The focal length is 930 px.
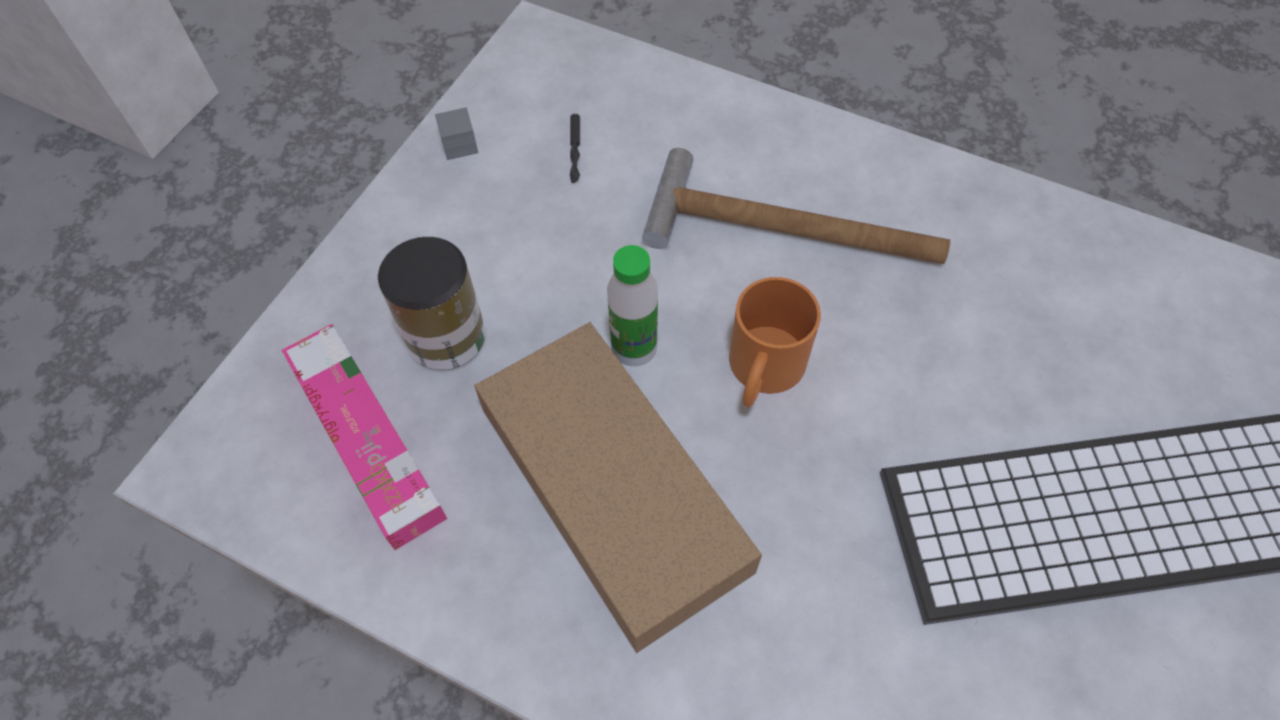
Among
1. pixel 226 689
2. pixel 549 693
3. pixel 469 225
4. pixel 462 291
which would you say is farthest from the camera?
pixel 226 689

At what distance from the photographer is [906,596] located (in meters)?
0.739

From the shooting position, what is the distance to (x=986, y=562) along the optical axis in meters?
0.735

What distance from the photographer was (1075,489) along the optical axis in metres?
0.764

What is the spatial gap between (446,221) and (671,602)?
0.457 metres

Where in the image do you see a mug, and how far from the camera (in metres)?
(775, 324), 0.855 metres

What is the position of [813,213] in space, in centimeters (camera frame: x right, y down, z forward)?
(16.9, -14.3, 90.1)

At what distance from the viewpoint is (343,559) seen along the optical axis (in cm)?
75.9

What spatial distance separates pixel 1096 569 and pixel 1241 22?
184.2cm

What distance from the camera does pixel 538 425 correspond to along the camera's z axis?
2.495 ft

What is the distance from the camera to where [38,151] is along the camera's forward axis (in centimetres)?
187.4

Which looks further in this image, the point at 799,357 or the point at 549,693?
the point at 799,357

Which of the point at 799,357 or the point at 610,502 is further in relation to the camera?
the point at 799,357

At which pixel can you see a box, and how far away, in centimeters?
(364, 437), 77.6 centimeters

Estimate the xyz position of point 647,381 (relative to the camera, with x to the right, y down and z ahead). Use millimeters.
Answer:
(7, 19, 838)

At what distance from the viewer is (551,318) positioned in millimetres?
872

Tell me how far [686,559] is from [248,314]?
1.245m

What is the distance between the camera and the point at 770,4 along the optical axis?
2067mm

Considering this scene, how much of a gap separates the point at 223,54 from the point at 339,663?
1.361 metres
